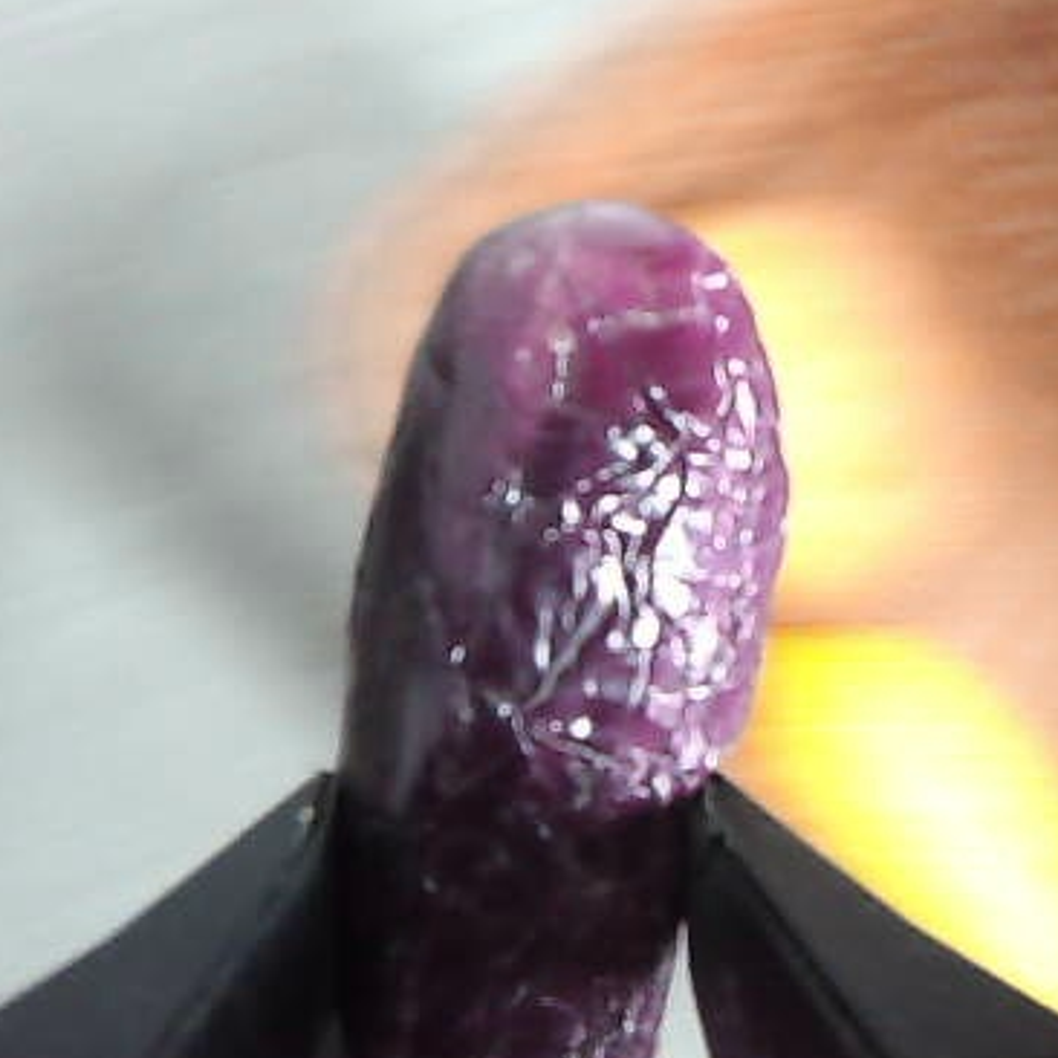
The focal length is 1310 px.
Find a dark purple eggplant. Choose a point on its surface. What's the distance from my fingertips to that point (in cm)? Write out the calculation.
Where the fingertips would meet: pixel (509, 813), depth ≈ 13.3 cm
Dark purple eggplant: pixel (576, 533), depth ≈ 11.1 cm
Ahead = object depth - fingertip depth = 11.1 - 13.3 = -2.2 cm
Right of the fingertips ≈ 0.6 cm
Down from the fingertips ≈ -2.8 cm
Distance = sqrt(ahead^2 + right^2 + down^2) = sqrt((-2.2)^2 + 0.6^2 + (-2.8)^2) = 3.6 cm
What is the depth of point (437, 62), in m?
0.408
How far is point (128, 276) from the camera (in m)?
0.368
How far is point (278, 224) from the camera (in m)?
0.390
